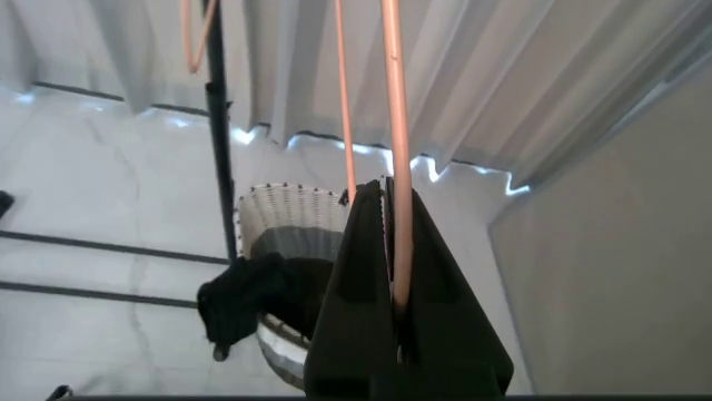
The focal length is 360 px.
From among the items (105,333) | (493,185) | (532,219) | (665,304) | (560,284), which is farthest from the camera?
(493,185)

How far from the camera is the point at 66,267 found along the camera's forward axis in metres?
1.004

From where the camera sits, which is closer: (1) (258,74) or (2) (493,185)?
(1) (258,74)

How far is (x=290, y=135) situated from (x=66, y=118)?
0.798m

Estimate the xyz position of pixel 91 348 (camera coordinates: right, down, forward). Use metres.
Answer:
(-0.665, 0.372, 0.912)

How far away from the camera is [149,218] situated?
114.6 cm

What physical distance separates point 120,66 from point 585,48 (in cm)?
153.5

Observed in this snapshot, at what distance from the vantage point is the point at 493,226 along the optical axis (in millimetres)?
1430

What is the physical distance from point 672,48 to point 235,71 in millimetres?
1406

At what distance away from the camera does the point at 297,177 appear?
1372 millimetres

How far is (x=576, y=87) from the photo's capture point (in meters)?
1.259

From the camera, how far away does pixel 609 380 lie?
2.952 feet

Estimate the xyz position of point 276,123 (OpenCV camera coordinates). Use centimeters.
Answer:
(-28.4, -29.6, 135.5)

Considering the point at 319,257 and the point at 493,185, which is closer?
the point at 319,257

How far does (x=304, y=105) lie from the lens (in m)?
1.330

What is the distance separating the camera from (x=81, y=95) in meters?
1.341

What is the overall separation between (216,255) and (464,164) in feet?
3.553

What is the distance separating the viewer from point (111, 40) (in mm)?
1145

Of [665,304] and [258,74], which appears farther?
[258,74]

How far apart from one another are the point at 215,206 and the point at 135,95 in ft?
1.733

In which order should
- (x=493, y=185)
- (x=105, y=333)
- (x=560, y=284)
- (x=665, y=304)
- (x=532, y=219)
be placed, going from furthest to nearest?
(x=493, y=185) > (x=532, y=219) > (x=560, y=284) > (x=105, y=333) > (x=665, y=304)

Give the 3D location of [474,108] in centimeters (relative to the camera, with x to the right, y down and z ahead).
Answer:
(43.9, -33.6, 129.0)

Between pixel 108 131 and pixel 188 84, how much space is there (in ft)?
1.084
